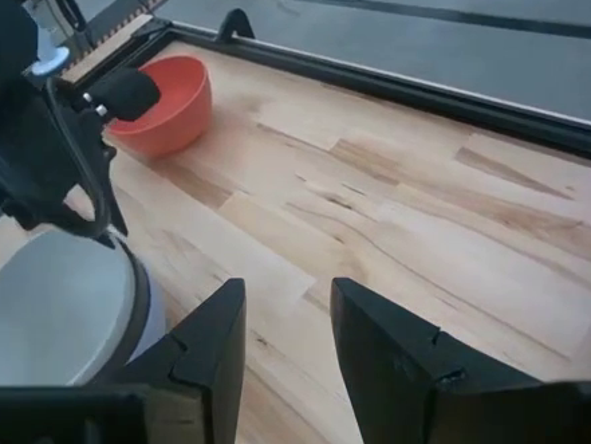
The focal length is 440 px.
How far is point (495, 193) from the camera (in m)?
0.385
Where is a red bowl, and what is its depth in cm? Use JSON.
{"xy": [172, 124], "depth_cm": 51.0}
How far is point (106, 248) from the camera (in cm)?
34.3
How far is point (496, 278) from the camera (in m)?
0.341
